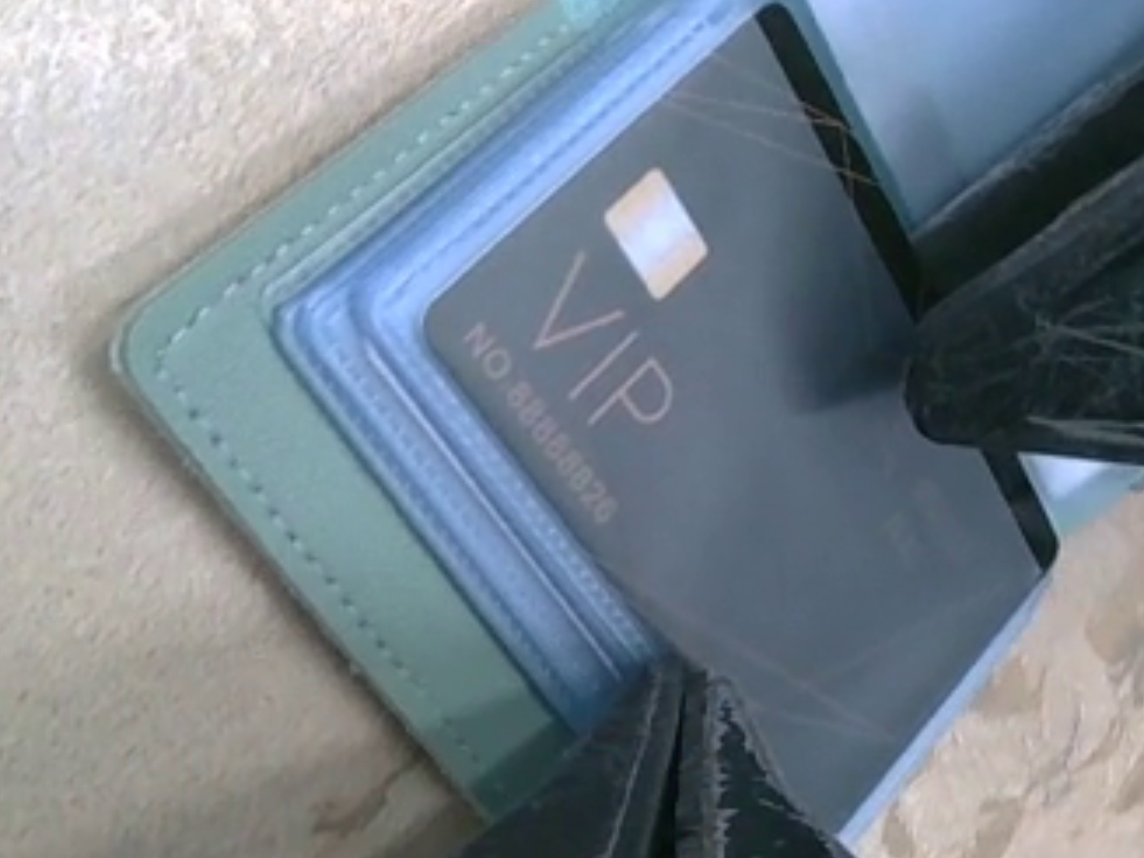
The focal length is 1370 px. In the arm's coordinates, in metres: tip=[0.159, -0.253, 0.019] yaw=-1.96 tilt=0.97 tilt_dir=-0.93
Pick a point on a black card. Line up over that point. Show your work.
Black card: at (680, 341)
Going straight down, the gripper lands at: (626, 686)
Gap right in the picture ≈ -0.002 m
Gap up in the picture ≈ 0.038 m
Picture right, in the arm's axes = (cos(yaw), sin(yaw)) = (cos(-1.96), sin(-1.96)) = (-0.379, -0.925)
Picture up, in the arm's axes = (-sin(yaw), cos(yaw)) = (0.925, -0.379)
Move = gap right × picture right + gap up × picture up = -0.002 × (-0.379, -0.925) + 0.038 × (0.925, -0.379) = (0.036, -0.013) m
Target = tip + move = (0.159, -0.253) + (0.036, -0.013) = (0.195, -0.266) m
Length of the move = √(0.036² + (-0.013)²) = 0.038 m
Lined up before the move (within 0.02 m)? 0.038 ≥ 0.02, so no
